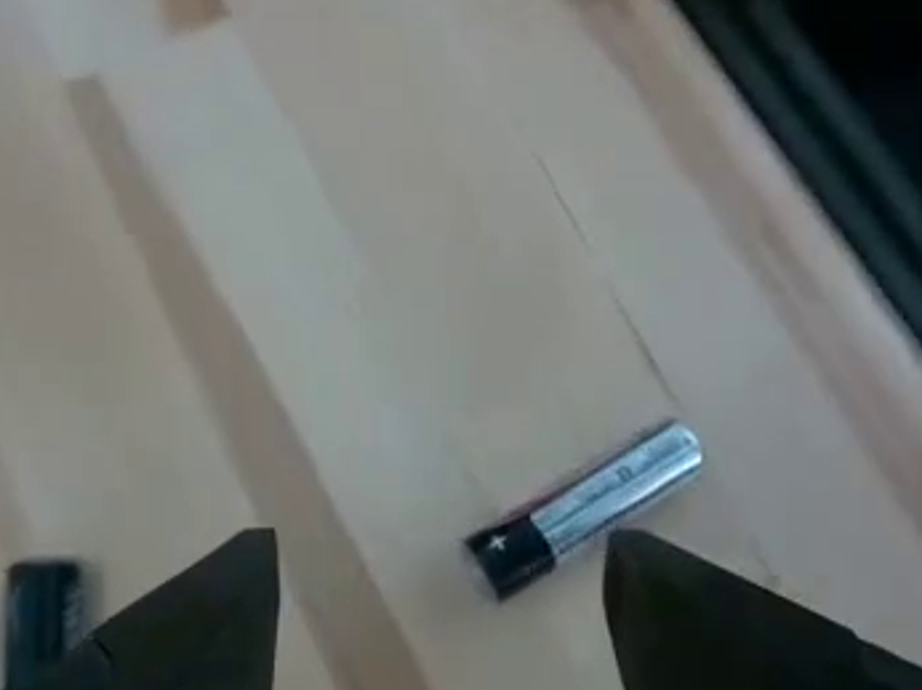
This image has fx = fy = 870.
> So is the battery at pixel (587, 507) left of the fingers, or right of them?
Right.
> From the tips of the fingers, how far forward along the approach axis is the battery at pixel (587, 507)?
Around 0.053 m.
